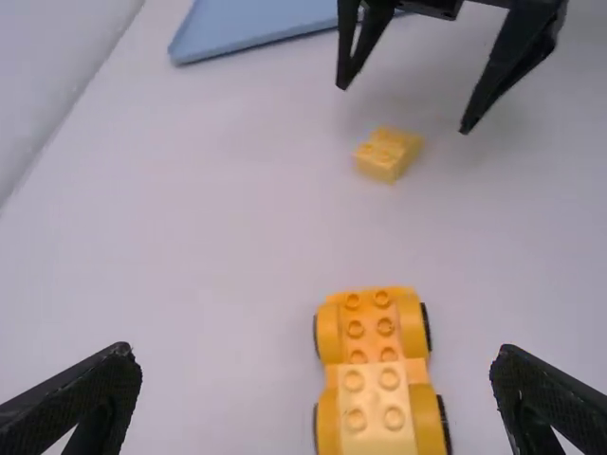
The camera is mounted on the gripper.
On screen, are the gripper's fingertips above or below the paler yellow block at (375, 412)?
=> above
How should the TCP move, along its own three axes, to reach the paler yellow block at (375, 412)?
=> right 1 in, down 3 in and forward 2 in
